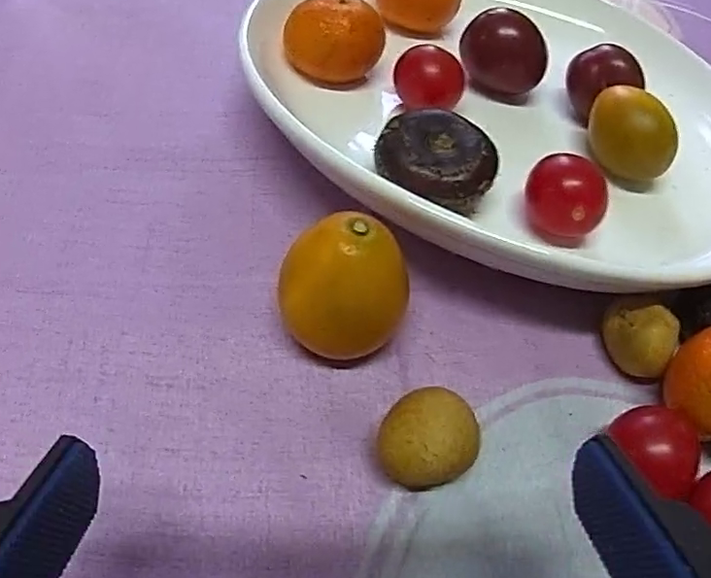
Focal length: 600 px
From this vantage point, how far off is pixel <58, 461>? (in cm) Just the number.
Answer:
9.8
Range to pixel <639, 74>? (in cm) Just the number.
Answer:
24.0
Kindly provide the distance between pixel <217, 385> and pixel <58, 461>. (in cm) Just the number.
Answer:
6.9
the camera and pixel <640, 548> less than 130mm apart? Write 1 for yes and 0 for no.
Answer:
1
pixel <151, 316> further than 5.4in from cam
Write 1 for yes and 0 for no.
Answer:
1
